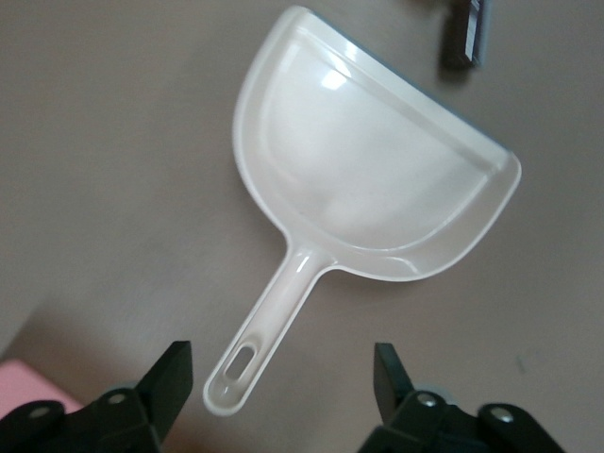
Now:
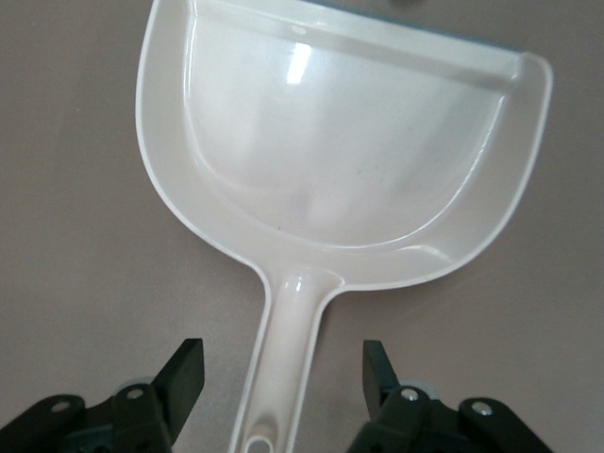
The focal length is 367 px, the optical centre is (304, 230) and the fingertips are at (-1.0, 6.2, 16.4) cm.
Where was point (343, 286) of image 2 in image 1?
[338, 265]
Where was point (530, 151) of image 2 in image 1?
[490, 221]
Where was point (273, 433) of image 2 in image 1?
[259, 345]
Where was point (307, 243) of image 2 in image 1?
[318, 230]
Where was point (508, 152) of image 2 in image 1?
[475, 216]
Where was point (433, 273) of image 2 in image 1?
[402, 277]
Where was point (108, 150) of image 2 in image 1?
[197, 112]
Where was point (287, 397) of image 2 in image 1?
[276, 326]
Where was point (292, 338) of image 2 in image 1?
[292, 288]
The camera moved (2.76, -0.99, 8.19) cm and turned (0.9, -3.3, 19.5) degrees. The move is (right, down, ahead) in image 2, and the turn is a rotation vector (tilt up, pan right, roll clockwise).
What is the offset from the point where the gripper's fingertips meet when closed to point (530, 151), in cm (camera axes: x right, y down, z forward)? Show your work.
In image 1: (490, 221)
Lens distortion: small
With the camera's turn undone = (490, 221) rotated by (-0.9, 3.3, -19.5) degrees = (503, 159)
Disparity in x = 503 − 530 = -27 px
Pixels from centre = 503 − 304 = 199 px
Depth = (focal length × move right − pixels from centre × move ahead) / disparity = (367 × 2.76 − 199 × 8.19) / (-27) = (1012.92 − 1629.81) / (-27) = -616.89 / (-27) = 22.8 cm
Right of the camera = (x − centre x) × depth / focal length = (530 − 304) × 22.8 / 367 = 14.0 cm
Down from the camera = (y − centre y) × depth / focal length = (151 − 230) × 22.8 / 367 = -4.9 cm
Offset = (right, down, depth) − fingertips = (14.0, -4.9, 22.8) − (-1.0, 6.2, 16.4) = (15.0, -11.1, 6.4) cm
Would the fingertips close on that exact spot? no
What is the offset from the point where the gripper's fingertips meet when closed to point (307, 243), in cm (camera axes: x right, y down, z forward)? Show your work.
In image 1: (318, 230)
Lens distortion: small
With the camera's turn undone = (318, 230) rotated by (-0.9, 3.3, -19.5) degrees = (339, 227)
Disparity in x = 339 − 307 = 32 px
Pixels from centre = 339 − 304 = 35 px
Depth = (focal length × move right − pixels from centre × move ahead) / disparity = (367 × 2.76 − 35 × 8.19) / 32 = (1012.92 − 286.65) / 32 = 726.27 / 32 = 22.7 cm
Right of the camera = (x − centre x) × depth / focal length = (307 − 304) × 22.7 / 367 = 0.2 cm
Down from the camera = (y − centre y) × depth / focal length = (243 − 230) × 22.7 / 367 = 0.8 cm
Offset = (right, down, depth) − fingertips = (0.2, 0.8, 22.7) − (-1.0, 6.2, 16.4) = (1.2, -5.4, 6.3) cm
Would the fingertips close on that exact spot? no
